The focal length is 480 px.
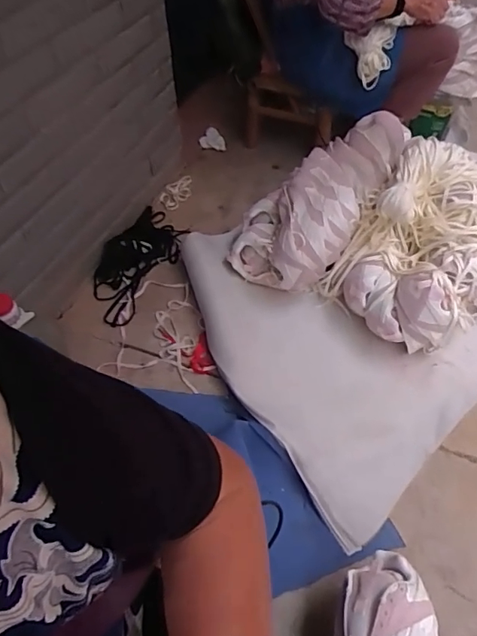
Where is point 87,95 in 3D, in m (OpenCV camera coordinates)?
(-0.327, -0.483, 1.044)

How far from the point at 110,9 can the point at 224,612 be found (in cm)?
112.7

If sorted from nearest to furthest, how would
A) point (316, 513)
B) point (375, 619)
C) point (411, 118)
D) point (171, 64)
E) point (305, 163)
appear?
point (375, 619) → point (316, 513) → point (305, 163) → point (171, 64) → point (411, 118)

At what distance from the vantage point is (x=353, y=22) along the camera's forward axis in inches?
45.51

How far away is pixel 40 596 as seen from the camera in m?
0.236

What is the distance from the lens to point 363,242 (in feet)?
3.749

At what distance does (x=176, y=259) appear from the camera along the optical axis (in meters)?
1.291

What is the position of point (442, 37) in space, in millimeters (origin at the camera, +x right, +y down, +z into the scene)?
(519, -713, 1226)

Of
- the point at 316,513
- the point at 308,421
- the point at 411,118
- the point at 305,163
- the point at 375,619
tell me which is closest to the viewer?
the point at 375,619

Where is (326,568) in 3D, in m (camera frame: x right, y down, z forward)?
(0.156, 0.444, 0.853)

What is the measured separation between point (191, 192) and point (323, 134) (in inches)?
17.87

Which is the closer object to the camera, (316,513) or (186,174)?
(316,513)

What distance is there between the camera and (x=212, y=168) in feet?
5.110

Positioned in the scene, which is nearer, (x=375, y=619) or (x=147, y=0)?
(x=375, y=619)

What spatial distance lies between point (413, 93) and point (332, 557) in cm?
117.3

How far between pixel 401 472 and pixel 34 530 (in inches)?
32.87

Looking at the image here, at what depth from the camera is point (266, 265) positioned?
1.194 m

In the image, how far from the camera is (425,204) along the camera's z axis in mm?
1083

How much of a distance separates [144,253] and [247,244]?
284 mm

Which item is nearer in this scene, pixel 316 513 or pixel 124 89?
pixel 316 513

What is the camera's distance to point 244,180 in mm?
1528

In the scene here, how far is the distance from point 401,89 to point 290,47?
326 millimetres

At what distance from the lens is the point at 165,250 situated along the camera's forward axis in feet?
4.289
